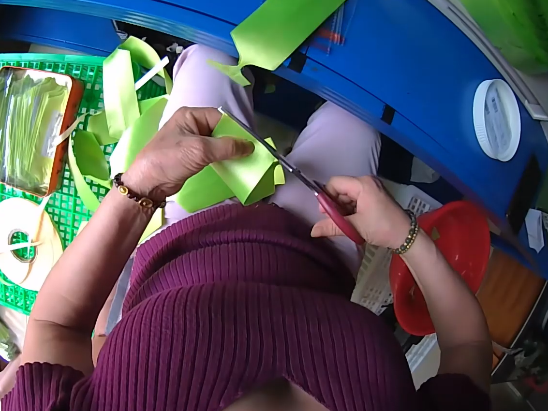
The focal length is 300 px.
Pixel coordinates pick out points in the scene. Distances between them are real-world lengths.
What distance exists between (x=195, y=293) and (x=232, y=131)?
149mm

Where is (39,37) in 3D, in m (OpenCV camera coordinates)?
(-0.677, -0.544, 0.591)

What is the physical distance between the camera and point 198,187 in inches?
15.72

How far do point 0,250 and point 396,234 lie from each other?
0.786 m

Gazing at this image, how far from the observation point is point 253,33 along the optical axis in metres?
0.290

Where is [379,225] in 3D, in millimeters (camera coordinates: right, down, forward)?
(111, 19, 297)

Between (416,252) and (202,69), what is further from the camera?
(202,69)

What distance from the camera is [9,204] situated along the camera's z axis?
0.459 meters

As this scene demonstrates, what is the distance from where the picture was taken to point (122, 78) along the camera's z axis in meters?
0.459

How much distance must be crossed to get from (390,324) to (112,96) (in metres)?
0.852

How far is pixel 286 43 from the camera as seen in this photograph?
0.985ft

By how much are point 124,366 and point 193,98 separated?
351 millimetres

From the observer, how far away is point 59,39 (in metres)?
0.608

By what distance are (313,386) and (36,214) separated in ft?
2.019

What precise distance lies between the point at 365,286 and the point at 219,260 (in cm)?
52.1

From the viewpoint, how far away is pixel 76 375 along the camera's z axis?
0.156 metres

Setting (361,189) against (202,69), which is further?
(202,69)

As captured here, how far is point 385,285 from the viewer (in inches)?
28.06

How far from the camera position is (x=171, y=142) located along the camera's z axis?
0.763ft

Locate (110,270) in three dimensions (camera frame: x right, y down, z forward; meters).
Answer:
(-0.156, 0.064, 0.251)
